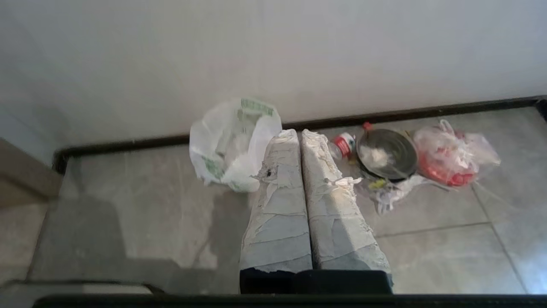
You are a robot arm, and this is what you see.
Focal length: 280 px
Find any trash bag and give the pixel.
column 230, row 141
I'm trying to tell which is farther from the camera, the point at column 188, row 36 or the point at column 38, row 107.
point at column 38, row 107
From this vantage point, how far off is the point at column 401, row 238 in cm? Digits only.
74.2
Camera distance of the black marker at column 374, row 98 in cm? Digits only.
Not visible
